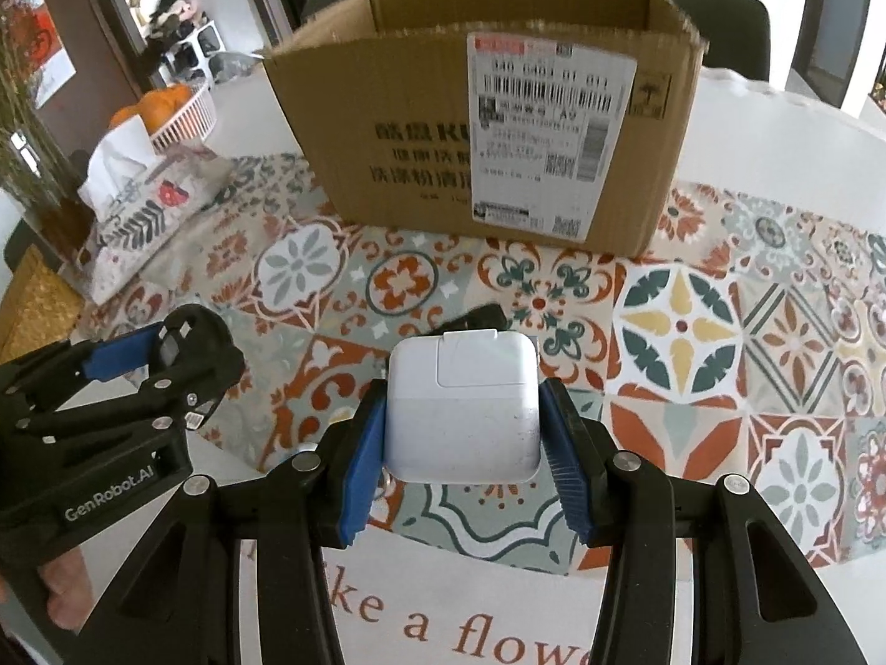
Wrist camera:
[request] From this vantage point, how far off is the white charger (cm)? Use a full sentence.
[reply] The white charger sits 9.7 cm from the camera.
[request] From this vantage point, how far off is the cardboard box (cm)? Use a full sentence.
[reply] The cardboard box sits 17.4 cm from the camera.
[request] From this vantage point, how far off is the patterned tile cloth (cm)? Use a full sentence.
[reply] The patterned tile cloth sits 18.9 cm from the camera.
[request] Teleop here, how wide is the white charger so I can set the jaws (cm)? Use a full sentence.
[reply] The breadth of the white charger is about 3.9 cm.
